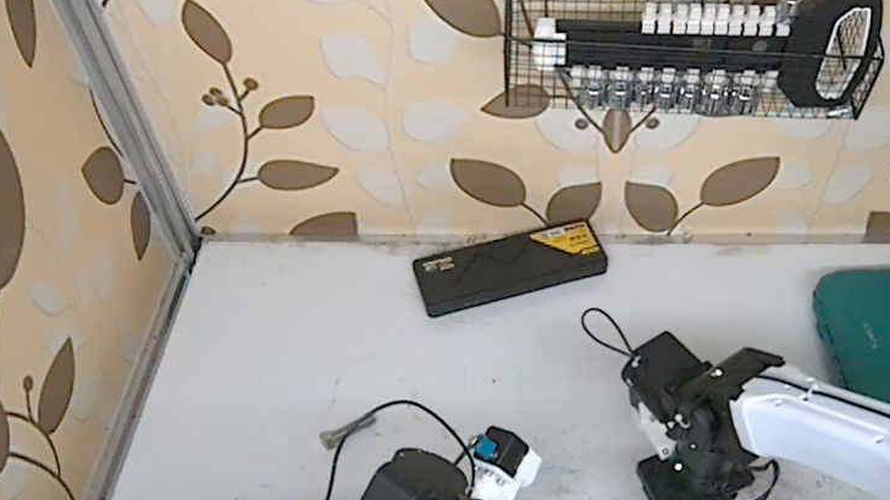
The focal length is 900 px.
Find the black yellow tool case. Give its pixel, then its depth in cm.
(470, 275), 116.7 cm
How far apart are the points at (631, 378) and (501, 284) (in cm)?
37.8
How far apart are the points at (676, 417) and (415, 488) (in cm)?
24.6
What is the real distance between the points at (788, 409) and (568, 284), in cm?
55.7
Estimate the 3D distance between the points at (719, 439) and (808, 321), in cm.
45.7
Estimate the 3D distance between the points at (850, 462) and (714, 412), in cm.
13.1
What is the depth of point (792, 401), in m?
0.66
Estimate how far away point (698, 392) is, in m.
0.74
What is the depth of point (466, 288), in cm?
115.9
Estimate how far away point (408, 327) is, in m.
1.17
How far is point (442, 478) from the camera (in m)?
0.61
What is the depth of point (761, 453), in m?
0.70
